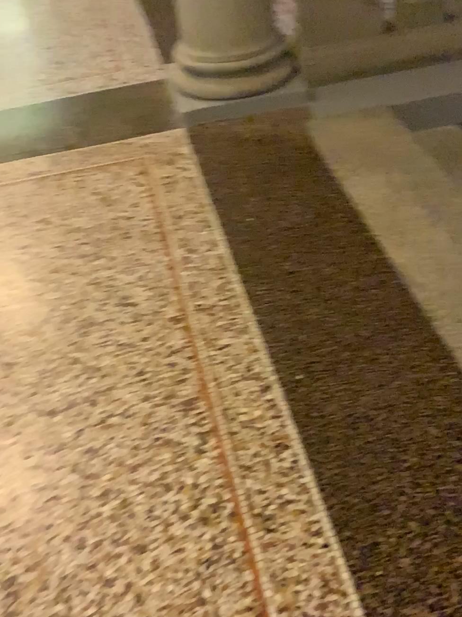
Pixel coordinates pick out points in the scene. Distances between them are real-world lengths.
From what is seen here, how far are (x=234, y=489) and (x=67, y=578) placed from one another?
0.41m

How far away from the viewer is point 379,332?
2049 millimetres

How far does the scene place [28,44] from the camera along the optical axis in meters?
4.34

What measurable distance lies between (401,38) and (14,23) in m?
2.53

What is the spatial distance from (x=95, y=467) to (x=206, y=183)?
1.34 metres

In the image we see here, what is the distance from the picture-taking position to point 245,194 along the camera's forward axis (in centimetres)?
272

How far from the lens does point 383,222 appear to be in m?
2.48

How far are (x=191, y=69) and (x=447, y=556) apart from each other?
2.30 m

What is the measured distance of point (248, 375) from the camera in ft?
6.49

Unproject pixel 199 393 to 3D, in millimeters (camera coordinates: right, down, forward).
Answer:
(-83, 221, 1948)

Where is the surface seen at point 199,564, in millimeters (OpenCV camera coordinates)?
(-67, 536, 1552)

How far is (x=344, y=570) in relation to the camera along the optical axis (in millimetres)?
1499

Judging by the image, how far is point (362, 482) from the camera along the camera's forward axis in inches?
65.8

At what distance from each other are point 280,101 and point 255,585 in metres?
2.27

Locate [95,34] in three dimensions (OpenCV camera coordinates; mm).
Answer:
(-766, -1551, 4361)

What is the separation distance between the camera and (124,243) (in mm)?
2555

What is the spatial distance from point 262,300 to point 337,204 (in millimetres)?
569

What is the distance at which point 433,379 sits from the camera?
1887 millimetres
